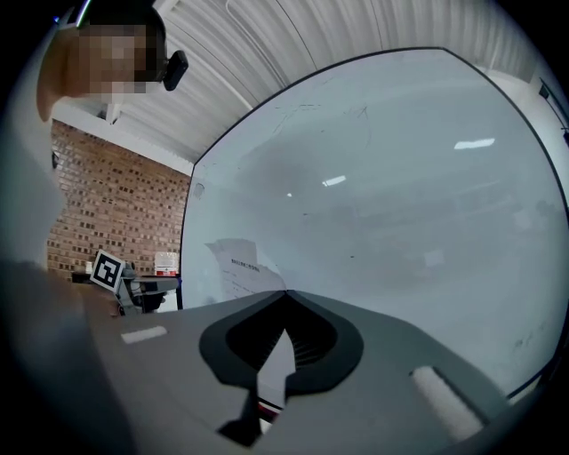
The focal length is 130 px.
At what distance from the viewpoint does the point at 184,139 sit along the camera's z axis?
144.4 cm

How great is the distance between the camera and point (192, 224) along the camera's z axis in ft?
1.525

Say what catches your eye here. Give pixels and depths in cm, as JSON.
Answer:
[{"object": "printed sheet", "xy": [236, 266], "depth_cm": 28.4}]

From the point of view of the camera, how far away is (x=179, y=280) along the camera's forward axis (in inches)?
9.86

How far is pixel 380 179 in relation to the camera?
0.164m

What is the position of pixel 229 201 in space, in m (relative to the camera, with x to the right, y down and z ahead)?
(-0.149, -0.067, 0.341)

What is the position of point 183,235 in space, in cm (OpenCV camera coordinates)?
(-44.8, 4.2, 50.6)

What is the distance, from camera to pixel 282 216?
0.793ft

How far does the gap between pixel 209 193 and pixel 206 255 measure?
0.702 feet

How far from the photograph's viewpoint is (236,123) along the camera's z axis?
435mm

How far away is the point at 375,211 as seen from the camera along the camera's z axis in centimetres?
16.2

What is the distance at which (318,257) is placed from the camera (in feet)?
0.634

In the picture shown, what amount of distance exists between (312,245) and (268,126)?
340 millimetres

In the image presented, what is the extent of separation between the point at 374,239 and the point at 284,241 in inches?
5.51

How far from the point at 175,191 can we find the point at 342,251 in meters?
2.118

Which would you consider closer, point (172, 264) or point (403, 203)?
point (403, 203)

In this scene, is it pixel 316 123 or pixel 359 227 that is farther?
pixel 316 123

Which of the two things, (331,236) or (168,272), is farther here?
(168,272)
